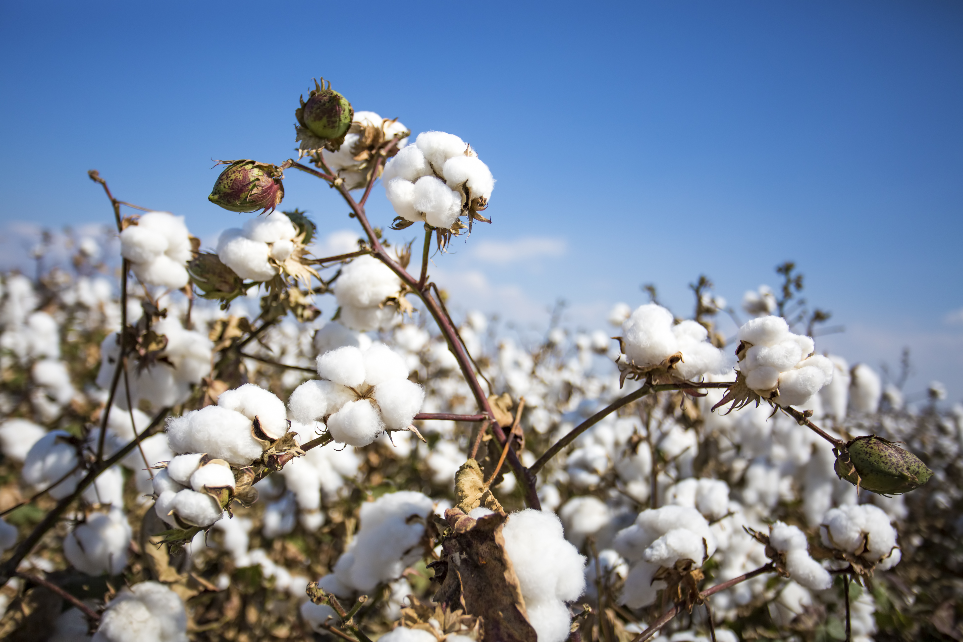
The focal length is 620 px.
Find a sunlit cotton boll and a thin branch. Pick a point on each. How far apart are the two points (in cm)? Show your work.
Sunlit cotton boll: pixel (158, 249), depth ≈ 44.1 cm
Thin branch: pixel (611, 410), depth ≈ 33.4 cm
Difference across the image ≈ 31.8 cm
Depth difference = 44.1 − 33.4 = 10.7 cm
Distance = √(difference across the image² + depth difference²) = √(31.8² + 10.7²) = 33.6 cm
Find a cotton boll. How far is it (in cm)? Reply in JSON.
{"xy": [257, 407], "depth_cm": 27.8}
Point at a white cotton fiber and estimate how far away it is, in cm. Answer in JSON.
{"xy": [215, 435], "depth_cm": 26.7}
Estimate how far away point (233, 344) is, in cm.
49.9
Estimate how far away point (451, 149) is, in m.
0.339
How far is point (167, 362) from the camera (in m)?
0.482
